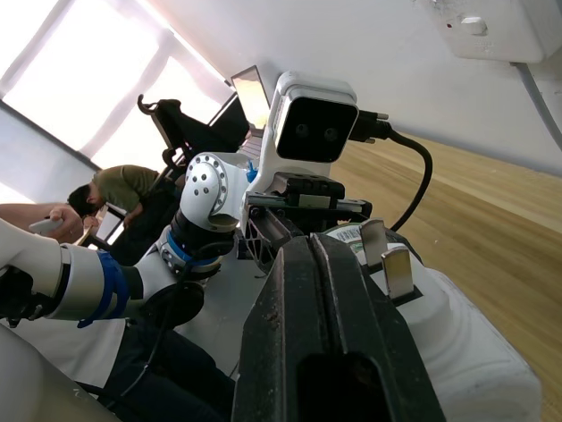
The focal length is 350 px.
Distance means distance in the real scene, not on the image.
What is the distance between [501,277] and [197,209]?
28.9cm

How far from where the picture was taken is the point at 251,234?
19.7 centimetres

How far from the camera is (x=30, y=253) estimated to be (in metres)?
0.274

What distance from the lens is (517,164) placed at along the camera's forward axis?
17.03 inches

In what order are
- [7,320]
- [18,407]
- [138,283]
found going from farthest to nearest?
[138,283] → [7,320] → [18,407]

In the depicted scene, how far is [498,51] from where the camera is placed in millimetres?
253

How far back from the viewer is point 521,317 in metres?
0.294

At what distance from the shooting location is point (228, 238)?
0.345m

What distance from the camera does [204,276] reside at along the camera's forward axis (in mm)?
362

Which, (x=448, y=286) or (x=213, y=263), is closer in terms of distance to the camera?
(x=448, y=286)

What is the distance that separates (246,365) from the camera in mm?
61

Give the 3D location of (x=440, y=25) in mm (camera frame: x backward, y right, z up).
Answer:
(-279, 129, 150)

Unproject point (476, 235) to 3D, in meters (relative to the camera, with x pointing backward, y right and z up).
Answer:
(-0.373, 0.210, -0.027)

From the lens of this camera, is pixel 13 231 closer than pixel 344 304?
No

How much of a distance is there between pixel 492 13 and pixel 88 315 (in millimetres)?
392

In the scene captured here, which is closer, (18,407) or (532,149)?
(18,407)

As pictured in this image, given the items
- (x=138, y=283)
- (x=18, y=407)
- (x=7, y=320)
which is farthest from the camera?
(x=138, y=283)

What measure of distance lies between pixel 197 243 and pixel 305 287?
0.276 metres

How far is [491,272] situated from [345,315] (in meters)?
0.336

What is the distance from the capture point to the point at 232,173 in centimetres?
29.4

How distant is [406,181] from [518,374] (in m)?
0.450

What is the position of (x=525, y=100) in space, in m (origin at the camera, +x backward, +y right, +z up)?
(-0.317, 0.226, 0.102)

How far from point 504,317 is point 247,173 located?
0.835 ft
